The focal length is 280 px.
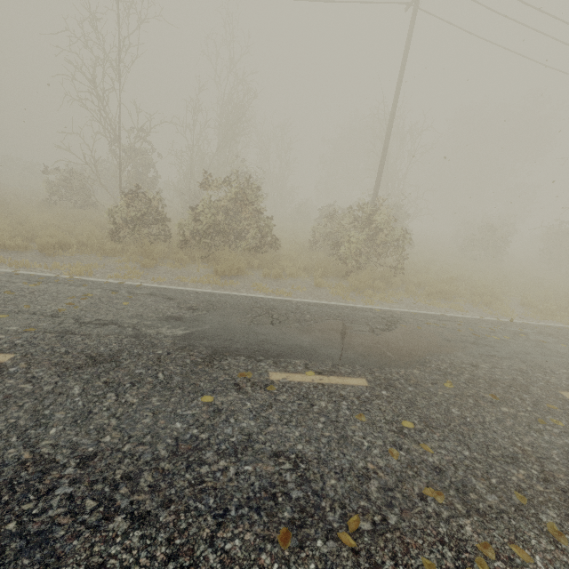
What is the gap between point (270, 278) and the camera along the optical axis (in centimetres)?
984

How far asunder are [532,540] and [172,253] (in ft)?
35.7

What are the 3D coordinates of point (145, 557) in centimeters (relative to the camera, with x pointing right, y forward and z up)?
(-101, 206, -198)

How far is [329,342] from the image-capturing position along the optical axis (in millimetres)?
5453

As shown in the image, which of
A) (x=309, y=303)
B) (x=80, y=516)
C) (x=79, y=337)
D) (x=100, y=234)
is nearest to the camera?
(x=80, y=516)

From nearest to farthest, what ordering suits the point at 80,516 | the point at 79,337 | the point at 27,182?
the point at 80,516, the point at 79,337, the point at 27,182

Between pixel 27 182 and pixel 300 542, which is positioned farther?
pixel 27 182

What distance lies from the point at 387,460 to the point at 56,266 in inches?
360

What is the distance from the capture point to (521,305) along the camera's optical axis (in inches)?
432

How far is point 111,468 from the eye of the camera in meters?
2.61

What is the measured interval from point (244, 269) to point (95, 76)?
38.3 feet

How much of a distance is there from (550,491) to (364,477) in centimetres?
205

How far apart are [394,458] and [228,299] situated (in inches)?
195

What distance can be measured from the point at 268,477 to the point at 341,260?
1036cm

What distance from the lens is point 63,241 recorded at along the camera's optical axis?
381 inches

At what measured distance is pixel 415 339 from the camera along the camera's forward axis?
6164mm

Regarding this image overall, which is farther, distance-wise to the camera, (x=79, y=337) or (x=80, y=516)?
(x=79, y=337)

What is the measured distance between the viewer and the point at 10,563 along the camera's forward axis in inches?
76.4

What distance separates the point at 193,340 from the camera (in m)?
4.87

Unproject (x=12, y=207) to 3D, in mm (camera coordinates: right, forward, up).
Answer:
(-13925, 14586, 3943)

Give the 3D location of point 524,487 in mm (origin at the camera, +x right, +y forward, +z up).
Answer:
(2559, 3027, -2162)

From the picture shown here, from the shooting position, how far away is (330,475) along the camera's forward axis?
112 inches

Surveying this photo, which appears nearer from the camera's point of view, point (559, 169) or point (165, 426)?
point (165, 426)
